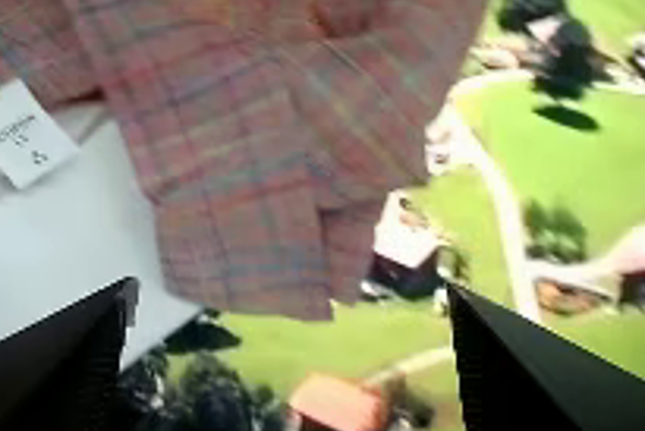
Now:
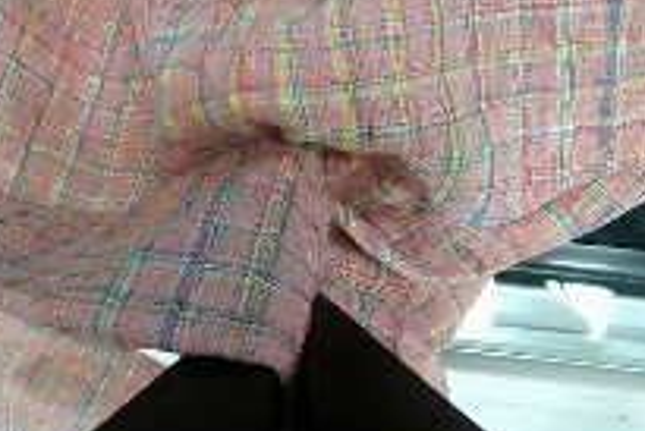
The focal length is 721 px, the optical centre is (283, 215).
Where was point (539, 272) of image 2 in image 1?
out of view
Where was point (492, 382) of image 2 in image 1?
out of view
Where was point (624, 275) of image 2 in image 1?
out of view
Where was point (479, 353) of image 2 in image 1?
out of view
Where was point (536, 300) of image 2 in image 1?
out of view
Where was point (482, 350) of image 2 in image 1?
out of view
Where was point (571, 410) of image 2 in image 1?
out of view
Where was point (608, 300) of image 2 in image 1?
out of view
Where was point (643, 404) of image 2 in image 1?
out of view
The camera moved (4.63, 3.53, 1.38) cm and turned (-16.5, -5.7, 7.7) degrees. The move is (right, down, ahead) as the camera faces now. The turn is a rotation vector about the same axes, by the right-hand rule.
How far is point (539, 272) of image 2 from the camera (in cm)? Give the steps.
In image 1: out of view, so can't triangulate
Depth ≈ 32.9 cm
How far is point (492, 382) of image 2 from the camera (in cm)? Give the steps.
In image 1: out of view, so can't triangulate
Depth ≈ 35.2 cm
